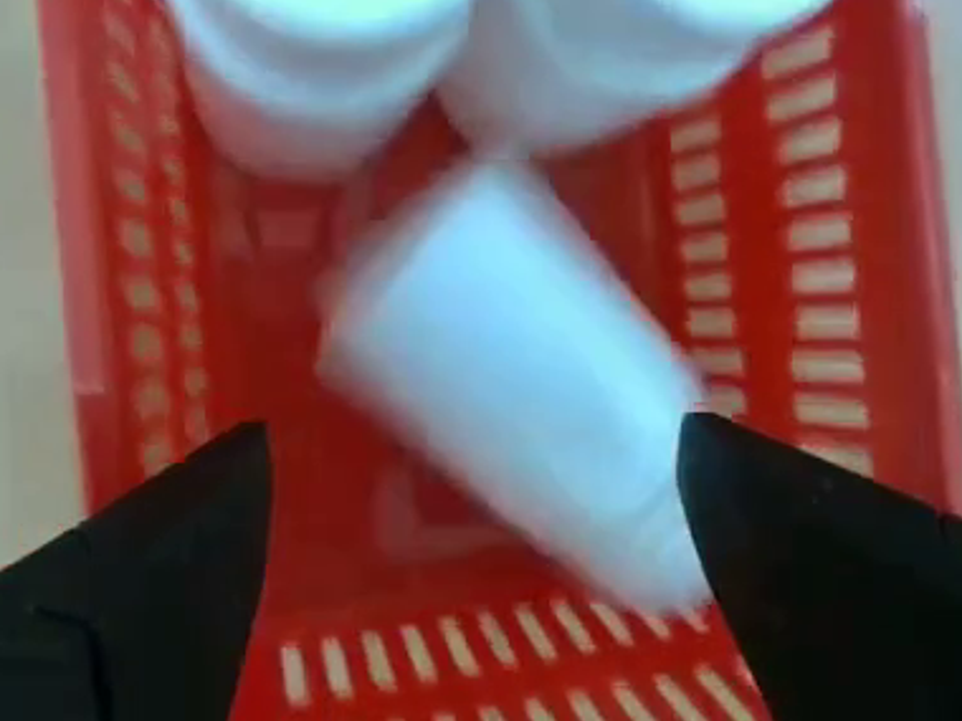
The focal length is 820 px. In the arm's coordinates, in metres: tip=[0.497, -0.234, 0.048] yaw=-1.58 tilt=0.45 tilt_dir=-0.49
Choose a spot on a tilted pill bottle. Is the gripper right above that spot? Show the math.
Tilted pill bottle: at (527, 406)
Spot straight below the gripper: (447, 433)
Error right in the picture ≈ 0.010 m
Error up in the picture ≈ 0.004 m
Picture right, in the arm's axes = (cos(yaw), sin(yaw)) = (cos(-1.58), sin(-1.58)) = (-0.009, -1.000)
Picture up, in the arm's axes = (-sin(yaw), cos(yaw)) = (1.000, -0.009)
Move = error right × picture right + error up × picture up = 0.010 × (-0.009, -1.000) + 0.004 × (1.000, -0.009) = (0.004, -0.010) m
Target = tip + move = (0.497, -0.234) + (0.004, -0.010) = (0.501, -0.244) m
Distance to move = √(0.004² + (-0.010)²) = 0.011 m
Lined up (within 0.02 m)? 0.011 < 0.02, so yes
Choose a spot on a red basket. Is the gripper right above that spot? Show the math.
Red basket: at (125, 342)
Spot straight below the gripper: (447, 433)
Error right in the picture ≈ -0.044 m
Error up in the picture ≈ 0.014 m
Picture right, in the arm's axes = (cos(yaw), sin(yaw)) = (cos(-1.58), sin(-1.58)) = (-0.009, -1.000)
Picture up, in the arm's axes = (-sin(yaw), cos(yaw)) = (1.000, -0.009)
Move = error right × picture right + error up × picture up = -0.044 × (-0.009, -1.000) + 0.014 × (1.000, -0.009) = (0.014, 0.044) m
Target = tip + move = (0.497, -0.234) + (0.014, 0.044) = (0.511, -0.190) m
Distance to move = √(0.014² + 0.044²) = 0.046 m
Lined up (within 0.02 m)? 0.046 ≥ 0.02, so no
